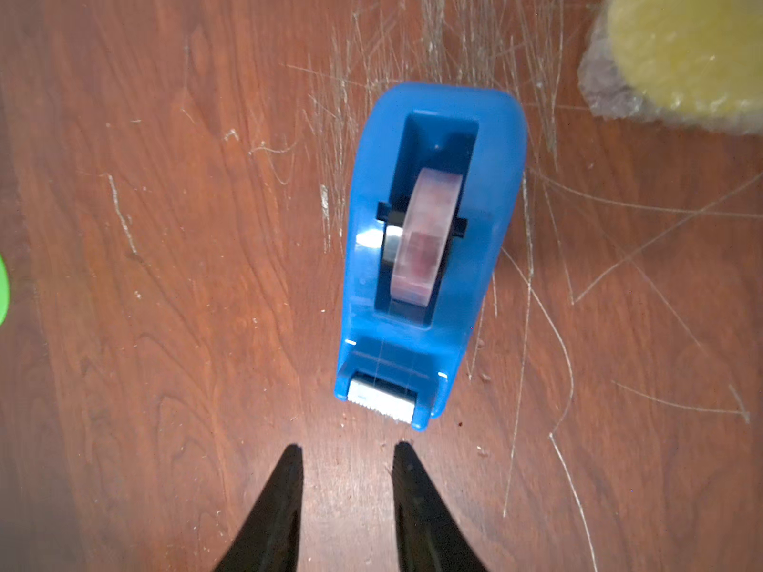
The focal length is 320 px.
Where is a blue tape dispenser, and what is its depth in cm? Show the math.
Location: (440, 158)
Edge pixels: (347, 233), (493, 269)
Apparent size = √((493 - 347)² + (269 - 233)²) = 150 px
Actual size ≈ 5.1 cm
Distance = focal length · actual size / apparent size = 320 · 5.1 / 150 = 10.9 cm
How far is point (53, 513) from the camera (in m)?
0.258
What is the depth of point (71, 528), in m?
0.253
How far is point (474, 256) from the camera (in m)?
0.106
